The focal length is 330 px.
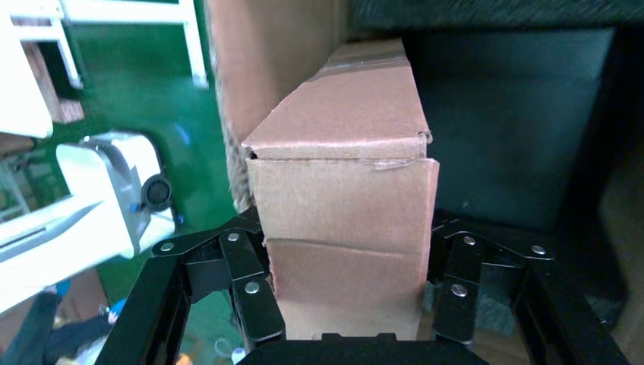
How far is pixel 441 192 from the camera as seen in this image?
0.42 m

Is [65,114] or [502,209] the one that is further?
[65,114]

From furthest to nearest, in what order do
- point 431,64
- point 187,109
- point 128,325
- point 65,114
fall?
point 65,114
point 187,109
point 431,64
point 128,325

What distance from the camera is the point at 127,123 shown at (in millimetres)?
1841

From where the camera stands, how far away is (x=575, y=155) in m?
0.32

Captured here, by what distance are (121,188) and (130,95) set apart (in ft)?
1.70

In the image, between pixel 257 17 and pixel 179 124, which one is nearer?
pixel 257 17

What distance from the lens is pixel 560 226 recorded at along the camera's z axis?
36.7cm

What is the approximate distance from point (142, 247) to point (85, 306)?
1.31m

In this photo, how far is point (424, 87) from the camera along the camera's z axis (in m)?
0.36

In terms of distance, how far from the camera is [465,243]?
12.2 cm

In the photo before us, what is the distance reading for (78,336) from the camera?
1.69 metres

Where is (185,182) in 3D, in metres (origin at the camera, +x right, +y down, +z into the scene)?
(-0.753, -0.023, 1.812)

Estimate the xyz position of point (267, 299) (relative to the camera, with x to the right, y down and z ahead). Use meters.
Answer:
(-0.016, 0.032, 0.094)

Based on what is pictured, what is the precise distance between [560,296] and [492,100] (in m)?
0.29

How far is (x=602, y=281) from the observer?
319mm

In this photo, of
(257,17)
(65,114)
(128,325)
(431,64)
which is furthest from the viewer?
(65,114)

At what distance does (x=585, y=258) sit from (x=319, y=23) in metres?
0.35

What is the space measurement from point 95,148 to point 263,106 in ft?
5.45

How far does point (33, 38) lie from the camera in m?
1.79

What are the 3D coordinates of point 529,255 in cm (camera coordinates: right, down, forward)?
(7.1, 2.4, 11.2)

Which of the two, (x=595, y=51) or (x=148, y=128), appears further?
(x=148, y=128)

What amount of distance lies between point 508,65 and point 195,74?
1408mm
